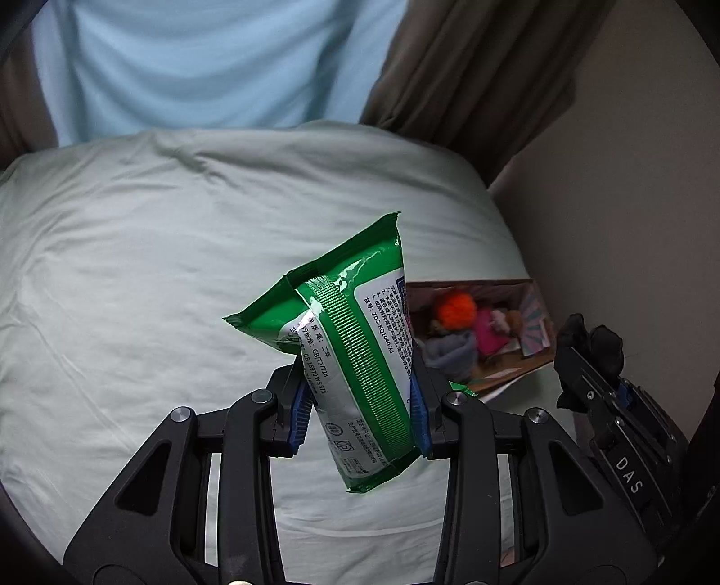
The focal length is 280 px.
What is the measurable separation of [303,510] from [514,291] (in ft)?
1.734

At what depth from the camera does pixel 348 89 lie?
2.492 feet

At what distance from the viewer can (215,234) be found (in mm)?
432

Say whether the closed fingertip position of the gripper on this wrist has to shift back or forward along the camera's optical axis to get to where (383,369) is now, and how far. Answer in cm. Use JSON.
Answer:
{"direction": "back", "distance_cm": 4.1}

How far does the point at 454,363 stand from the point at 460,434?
35.2cm

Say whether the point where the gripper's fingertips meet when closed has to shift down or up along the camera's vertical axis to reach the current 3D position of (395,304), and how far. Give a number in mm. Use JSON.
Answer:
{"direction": "up", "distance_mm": 25}

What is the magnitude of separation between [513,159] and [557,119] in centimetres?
23.0

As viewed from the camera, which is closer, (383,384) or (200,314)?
(383,384)

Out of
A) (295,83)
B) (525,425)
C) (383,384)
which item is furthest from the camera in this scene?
(295,83)

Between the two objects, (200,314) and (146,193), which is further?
(146,193)

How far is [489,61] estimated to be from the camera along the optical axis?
21.33 inches

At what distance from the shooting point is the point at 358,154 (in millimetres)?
590

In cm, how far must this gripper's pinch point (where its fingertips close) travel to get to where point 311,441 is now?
28.6

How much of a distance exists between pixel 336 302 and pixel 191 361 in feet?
1.163

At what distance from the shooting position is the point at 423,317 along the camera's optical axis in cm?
45.7

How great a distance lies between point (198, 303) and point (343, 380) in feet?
1.229

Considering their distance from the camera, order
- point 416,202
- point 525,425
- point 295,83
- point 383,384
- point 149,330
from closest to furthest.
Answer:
point 525,425 < point 383,384 < point 149,330 < point 416,202 < point 295,83

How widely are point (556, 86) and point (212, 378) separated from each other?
109.9 cm

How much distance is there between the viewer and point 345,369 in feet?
0.288

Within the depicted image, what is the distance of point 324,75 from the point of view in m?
0.699

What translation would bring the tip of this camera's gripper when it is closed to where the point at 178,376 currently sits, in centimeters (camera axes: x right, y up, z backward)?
(-25.9, -10.7, -18.0)

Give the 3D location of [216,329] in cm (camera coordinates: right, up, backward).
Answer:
(-21.5, -7.7, -36.4)

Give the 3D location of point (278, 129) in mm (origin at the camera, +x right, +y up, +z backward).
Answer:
(-191, 338, -554)

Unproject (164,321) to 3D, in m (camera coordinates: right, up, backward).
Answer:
(-0.299, -0.069, -0.338)

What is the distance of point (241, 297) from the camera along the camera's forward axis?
0.400 m

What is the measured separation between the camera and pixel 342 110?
82.9cm
